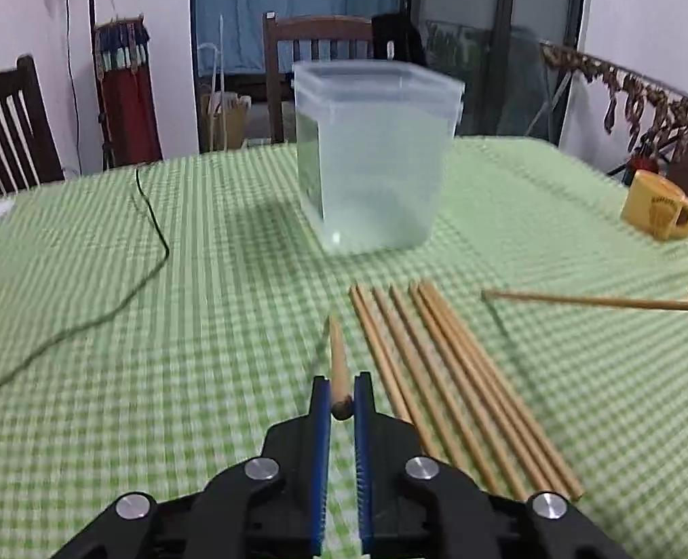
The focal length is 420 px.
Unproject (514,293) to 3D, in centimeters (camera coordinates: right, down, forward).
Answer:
(16.7, 1.3, 38.5)

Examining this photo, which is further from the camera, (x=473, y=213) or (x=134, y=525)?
(x=473, y=213)

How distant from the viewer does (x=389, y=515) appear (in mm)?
66

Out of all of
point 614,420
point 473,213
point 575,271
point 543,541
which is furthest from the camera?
point 473,213

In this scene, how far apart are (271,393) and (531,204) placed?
0.47m

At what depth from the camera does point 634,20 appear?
6.083 feet

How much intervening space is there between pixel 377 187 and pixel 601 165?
2968 mm

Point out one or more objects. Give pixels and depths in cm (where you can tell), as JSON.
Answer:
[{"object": "green checked tablecloth", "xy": [181, 343], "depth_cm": 31.6}, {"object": "clear plastic container", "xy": [374, 160]}, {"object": "black cable", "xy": [101, 319]}, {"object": "chopstick", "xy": [338, 363]}]

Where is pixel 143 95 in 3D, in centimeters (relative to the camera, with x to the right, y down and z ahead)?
(-80.8, -74.9, 143.0)

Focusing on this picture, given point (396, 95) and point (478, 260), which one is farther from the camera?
point (478, 260)

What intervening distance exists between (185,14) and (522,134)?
2.16m

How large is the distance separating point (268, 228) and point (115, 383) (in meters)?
0.25

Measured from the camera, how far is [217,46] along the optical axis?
2.64m

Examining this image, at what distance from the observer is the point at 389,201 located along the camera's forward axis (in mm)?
414

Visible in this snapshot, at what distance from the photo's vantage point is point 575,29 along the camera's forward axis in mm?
2073

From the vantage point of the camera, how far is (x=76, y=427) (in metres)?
0.24

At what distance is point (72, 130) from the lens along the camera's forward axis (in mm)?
1402

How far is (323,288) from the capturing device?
0.38 m
